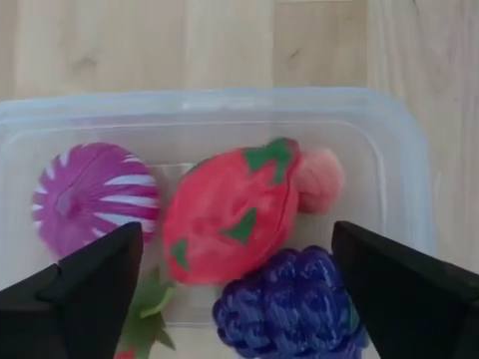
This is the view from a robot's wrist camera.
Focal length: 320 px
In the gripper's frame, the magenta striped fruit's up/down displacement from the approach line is 8 mm up.
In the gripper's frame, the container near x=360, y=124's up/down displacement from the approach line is 35 mm up.
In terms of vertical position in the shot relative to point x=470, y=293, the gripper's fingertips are further up.
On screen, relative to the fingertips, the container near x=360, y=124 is higher.
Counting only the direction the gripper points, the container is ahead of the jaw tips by 24 mm.
